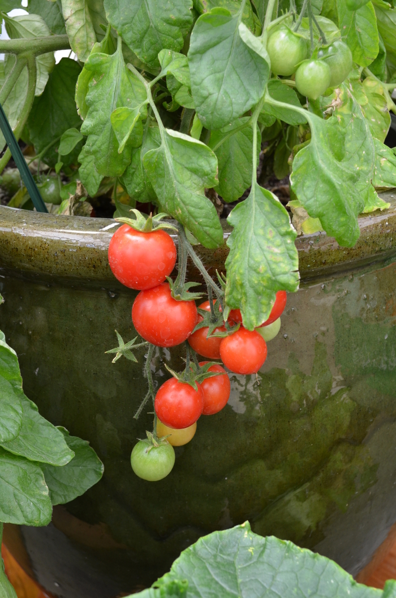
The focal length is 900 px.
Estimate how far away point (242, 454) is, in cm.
55.3
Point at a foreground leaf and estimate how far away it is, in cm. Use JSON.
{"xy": [260, 256], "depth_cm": 43.0}
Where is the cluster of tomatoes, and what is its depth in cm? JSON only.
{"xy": [175, 329], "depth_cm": 44.3}
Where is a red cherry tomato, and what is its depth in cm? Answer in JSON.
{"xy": [141, 257], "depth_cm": 42.9}
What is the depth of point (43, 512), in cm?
50.7
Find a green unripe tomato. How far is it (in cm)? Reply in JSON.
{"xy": [285, 51], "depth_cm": 43.5}
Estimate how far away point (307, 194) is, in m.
0.44
